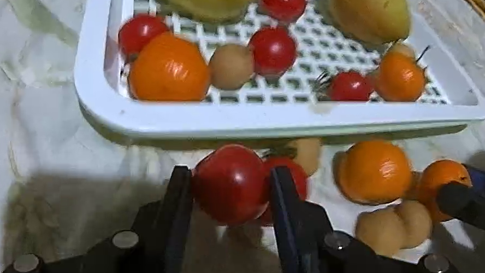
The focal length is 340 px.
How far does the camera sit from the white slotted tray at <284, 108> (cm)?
Approximately 15.6 cm.
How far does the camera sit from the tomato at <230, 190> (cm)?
Approximately 11.4 cm.
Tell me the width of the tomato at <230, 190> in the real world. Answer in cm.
2.8 cm or so.
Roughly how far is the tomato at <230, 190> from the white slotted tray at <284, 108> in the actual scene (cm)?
It comes to 5.6 cm.
